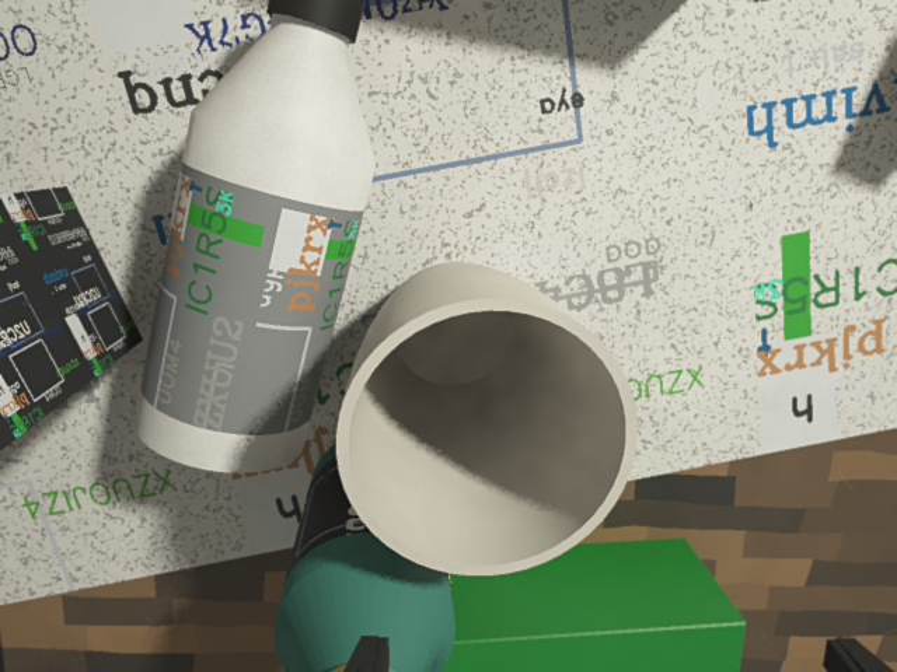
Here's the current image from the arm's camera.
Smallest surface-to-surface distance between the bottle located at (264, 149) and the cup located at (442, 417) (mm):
14
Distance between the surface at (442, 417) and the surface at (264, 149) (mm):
124
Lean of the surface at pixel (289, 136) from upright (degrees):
61
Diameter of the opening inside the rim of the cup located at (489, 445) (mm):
74
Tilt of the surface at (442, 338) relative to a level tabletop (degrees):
0
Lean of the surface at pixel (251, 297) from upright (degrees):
81
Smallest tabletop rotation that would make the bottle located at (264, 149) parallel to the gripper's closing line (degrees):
73
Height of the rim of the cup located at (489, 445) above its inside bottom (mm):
115
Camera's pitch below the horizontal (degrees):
73
